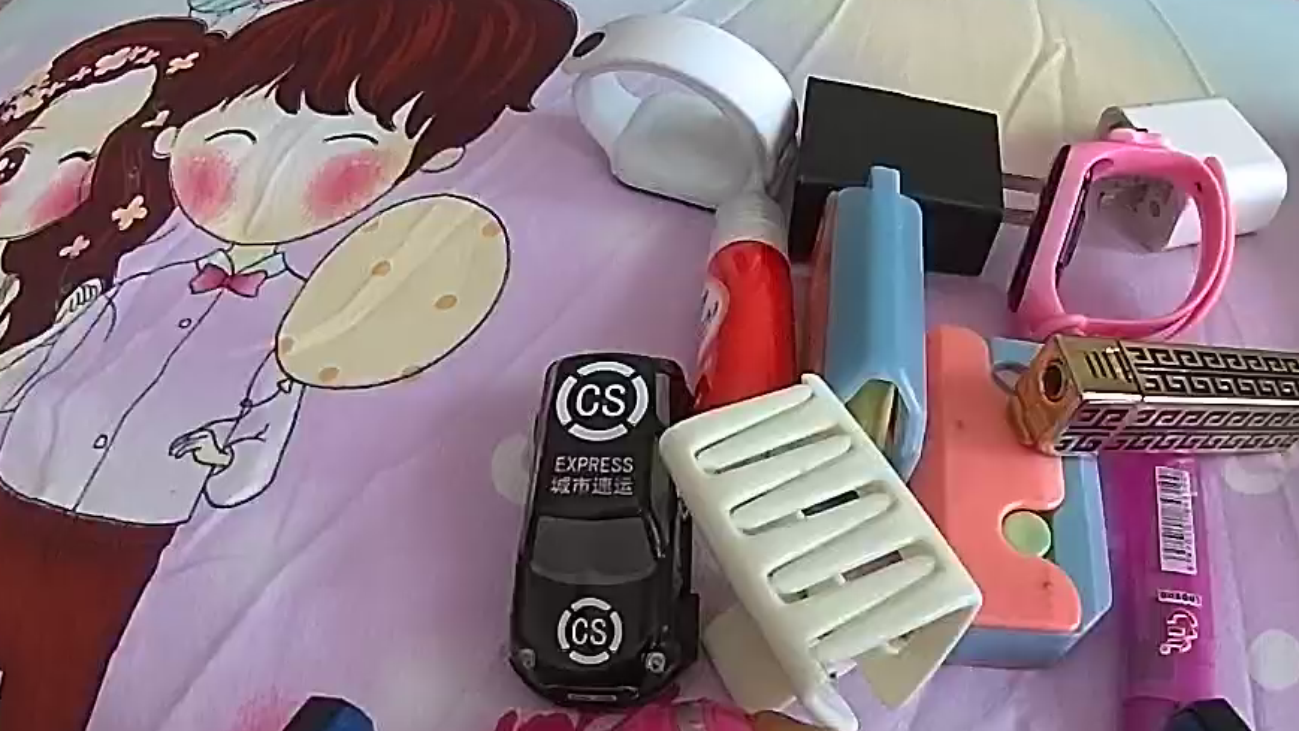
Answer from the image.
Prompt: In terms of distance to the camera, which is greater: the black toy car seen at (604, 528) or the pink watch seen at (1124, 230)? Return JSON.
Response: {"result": "pink watch"}

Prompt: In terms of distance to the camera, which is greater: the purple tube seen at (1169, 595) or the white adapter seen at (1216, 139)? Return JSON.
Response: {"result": "white adapter"}

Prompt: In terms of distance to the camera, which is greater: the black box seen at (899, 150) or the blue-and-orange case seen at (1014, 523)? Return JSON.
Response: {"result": "black box"}

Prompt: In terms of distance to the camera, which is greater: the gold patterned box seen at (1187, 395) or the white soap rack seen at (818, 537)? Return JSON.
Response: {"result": "gold patterned box"}

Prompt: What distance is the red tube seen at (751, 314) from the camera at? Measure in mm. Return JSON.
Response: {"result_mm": 187}

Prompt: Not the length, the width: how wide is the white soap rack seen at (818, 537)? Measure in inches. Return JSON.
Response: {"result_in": 2.3}

